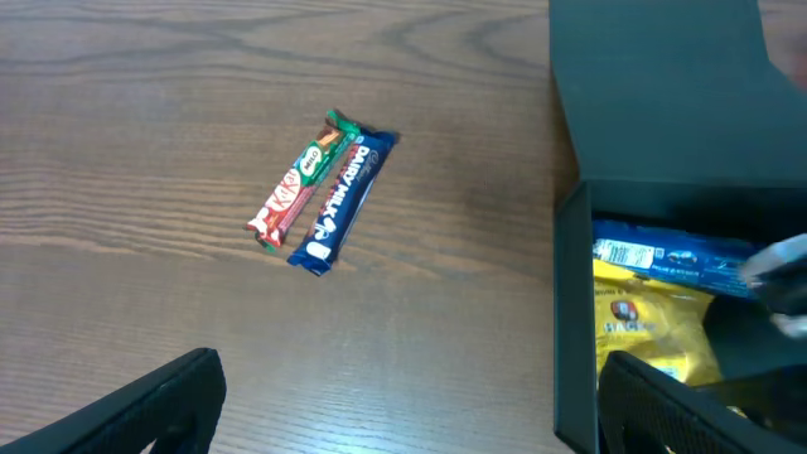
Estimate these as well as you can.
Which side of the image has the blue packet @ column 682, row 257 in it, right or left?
right
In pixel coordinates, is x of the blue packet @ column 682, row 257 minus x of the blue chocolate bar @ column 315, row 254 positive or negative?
positive
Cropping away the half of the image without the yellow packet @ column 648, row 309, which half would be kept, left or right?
right
